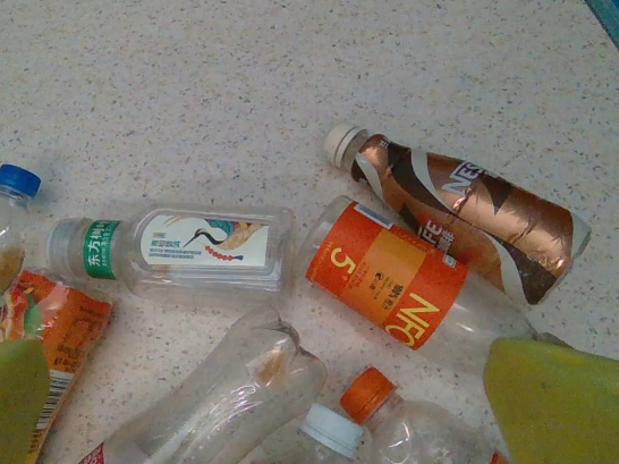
Someone named the side of the bronze-wrapped bottle near (519, 239) that the orange-label bottle near (396, 279) is on and got it wrong. Which side did they name, right or left? Return JSON.
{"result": "right"}
Approaching the orange-label bottle near (396, 279) to sweep it over to the bronze-wrapped bottle near (519, 239): come at it from the right or left, in camera terms? Return JSON.
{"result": "left"}
